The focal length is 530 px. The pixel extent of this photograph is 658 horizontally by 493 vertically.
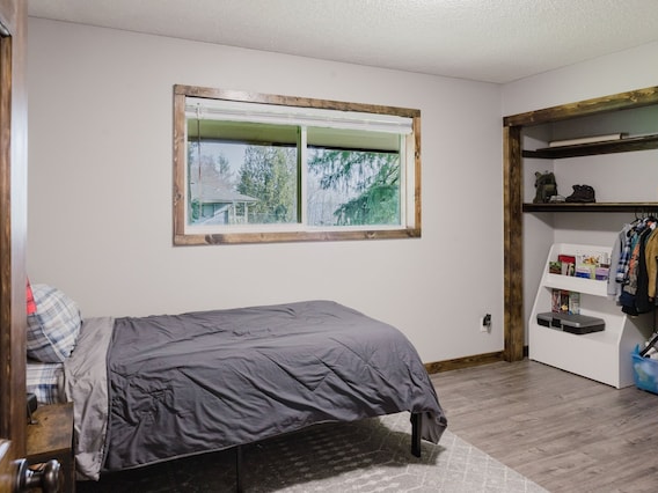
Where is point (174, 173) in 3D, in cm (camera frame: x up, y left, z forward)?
(51, 107, 362)

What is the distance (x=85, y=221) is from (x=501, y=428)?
119 inches

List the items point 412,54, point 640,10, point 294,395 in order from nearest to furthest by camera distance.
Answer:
point 294,395, point 640,10, point 412,54

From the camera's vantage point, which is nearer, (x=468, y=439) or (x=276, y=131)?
(x=468, y=439)

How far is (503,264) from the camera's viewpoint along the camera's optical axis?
507 cm

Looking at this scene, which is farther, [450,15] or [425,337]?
[425,337]

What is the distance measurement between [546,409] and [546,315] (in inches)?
52.9

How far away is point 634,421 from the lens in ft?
11.8

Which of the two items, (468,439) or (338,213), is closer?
(468,439)

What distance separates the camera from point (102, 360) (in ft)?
7.94

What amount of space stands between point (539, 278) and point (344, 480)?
3.33 meters

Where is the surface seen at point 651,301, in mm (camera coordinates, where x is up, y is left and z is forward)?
(-414, -2427, 4043)

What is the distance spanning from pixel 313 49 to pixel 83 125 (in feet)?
5.52

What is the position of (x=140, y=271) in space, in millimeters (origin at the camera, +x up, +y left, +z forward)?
(-170, 1282, 3563)

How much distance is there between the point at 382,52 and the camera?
3.97 meters

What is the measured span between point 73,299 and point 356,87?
8.67 feet

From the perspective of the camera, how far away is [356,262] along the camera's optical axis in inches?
171

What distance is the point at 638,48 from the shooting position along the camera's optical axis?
3891 millimetres

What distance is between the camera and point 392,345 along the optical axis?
2.95m

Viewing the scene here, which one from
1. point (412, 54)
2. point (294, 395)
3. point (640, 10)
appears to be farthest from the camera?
point (412, 54)

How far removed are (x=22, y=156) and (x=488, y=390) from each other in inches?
158

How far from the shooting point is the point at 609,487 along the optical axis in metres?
2.73

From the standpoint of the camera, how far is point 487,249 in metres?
4.97
